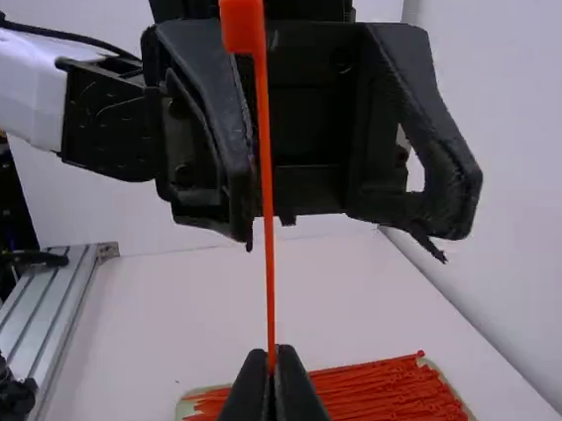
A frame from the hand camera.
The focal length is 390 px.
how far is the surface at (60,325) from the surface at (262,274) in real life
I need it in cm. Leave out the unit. 36.9
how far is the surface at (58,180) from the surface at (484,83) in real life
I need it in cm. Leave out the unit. 78.8
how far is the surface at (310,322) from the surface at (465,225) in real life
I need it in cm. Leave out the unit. 60.8
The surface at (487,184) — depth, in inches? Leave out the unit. 25.3
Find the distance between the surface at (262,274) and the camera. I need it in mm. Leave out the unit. 789
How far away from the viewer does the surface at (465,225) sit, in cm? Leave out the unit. 8.1
